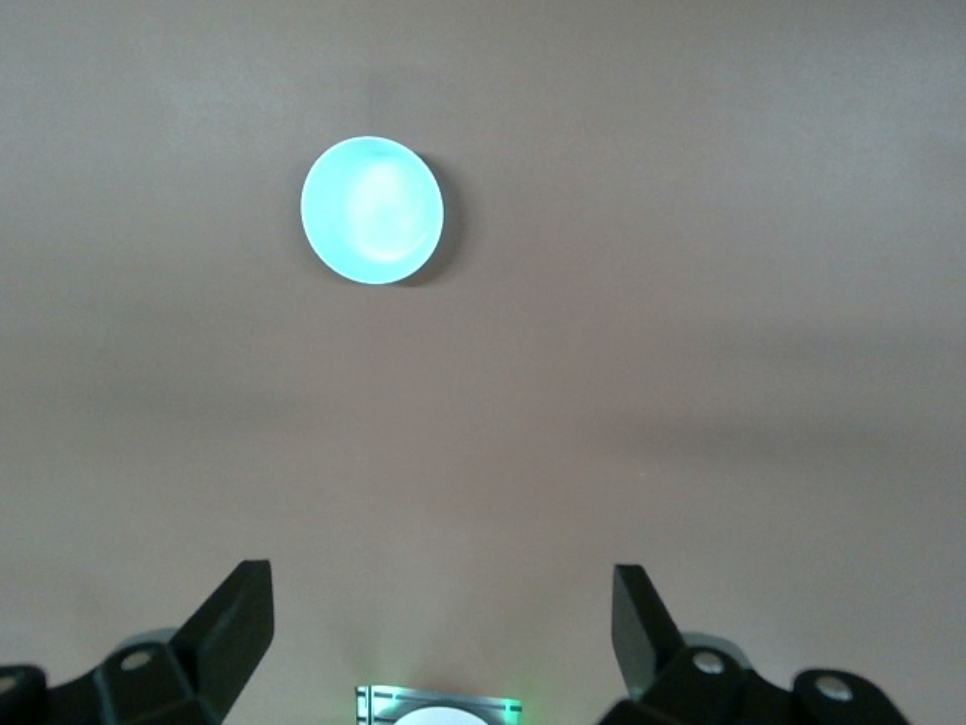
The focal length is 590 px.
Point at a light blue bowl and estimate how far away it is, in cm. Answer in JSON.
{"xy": [370, 192], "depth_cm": 51.9}
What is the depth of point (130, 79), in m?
0.508
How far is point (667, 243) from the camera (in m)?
0.518
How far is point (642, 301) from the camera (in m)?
0.534
